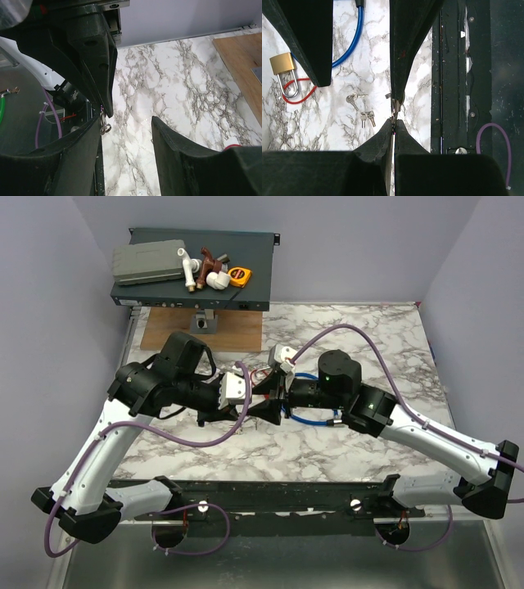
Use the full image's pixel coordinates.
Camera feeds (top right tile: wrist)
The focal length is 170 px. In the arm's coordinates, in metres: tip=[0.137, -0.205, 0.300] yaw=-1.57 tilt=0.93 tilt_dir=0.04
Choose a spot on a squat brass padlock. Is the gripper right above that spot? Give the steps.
Squat brass padlock: pixel (282, 63)
Spot straight below the gripper: (406, 115)
Offset right in the image ≈ -0.315 m
Offset up in the image ≈ 0.135 m
Image right, in the arm's axes = (cos(yaw), sin(yaw)) = (cos(-1.57), sin(-1.57)) = (0.001, -1.000)
Image up, in the arm's axes = (-sin(yaw), cos(yaw)) = (1.000, 0.001)
Move = offset right × image right + offset up × image up = -0.315 × (0.001, -1.000) + 0.135 × (1.000, 0.001) = (0.135, 0.315) m
New position = tip + move = (0.137, -0.205) + (0.135, 0.315) = (0.272, 0.110) m
Length of the move = √(0.135² + 0.315²) = 0.343 m
Lined up (within 0.02 m)? 0.343 ≥ 0.02, so no
